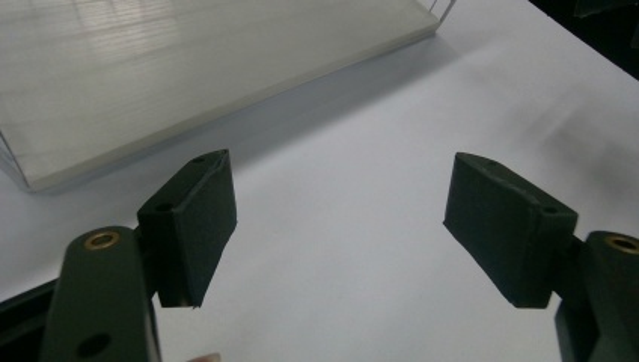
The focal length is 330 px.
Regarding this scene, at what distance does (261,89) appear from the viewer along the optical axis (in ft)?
0.81

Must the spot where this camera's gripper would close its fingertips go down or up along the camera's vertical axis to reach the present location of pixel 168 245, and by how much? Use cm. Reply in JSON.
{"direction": "down", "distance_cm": 1.9}

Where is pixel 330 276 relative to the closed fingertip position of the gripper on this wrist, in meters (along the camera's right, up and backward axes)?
(0.002, -0.064, -0.095)

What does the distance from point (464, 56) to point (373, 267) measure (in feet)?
0.92

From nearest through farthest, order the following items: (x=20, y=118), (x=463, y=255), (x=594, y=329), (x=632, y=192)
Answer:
1. (x=594, y=329)
2. (x=20, y=118)
3. (x=463, y=255)
4. (x=632, y=192)

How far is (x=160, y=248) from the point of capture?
7.4 centimetres

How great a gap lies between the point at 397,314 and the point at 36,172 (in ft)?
0.73

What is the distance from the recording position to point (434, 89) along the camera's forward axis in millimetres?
323

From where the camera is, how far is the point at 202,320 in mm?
175

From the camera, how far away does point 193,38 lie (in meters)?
0.26

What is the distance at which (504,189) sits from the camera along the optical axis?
0.272 feet

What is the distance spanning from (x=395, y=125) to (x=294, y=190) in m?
0.11

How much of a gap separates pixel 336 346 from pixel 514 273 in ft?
0.43

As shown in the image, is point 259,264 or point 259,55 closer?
point 259,264

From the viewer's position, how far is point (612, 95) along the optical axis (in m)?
0.41

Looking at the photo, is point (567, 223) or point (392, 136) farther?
point (392, 136)

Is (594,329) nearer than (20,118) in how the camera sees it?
Yes

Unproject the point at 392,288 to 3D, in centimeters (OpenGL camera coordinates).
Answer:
(4.7, -6.9, -20.9)

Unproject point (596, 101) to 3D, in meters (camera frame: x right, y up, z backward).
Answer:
(0.333, 0.096, -0.391)

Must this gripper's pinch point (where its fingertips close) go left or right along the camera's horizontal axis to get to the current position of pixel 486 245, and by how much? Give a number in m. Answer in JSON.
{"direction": "right", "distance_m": 0.041}

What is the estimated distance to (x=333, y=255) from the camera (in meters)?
0.21

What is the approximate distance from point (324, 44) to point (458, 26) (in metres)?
0.21

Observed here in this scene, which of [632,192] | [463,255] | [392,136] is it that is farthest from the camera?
[632,192]

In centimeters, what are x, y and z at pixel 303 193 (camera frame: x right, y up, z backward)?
(-1.1, -0.9, -22.8)

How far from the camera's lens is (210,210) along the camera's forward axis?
0.291ft

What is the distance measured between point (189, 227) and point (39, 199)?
16.7 cm

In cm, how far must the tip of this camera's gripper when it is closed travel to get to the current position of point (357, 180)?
13.9
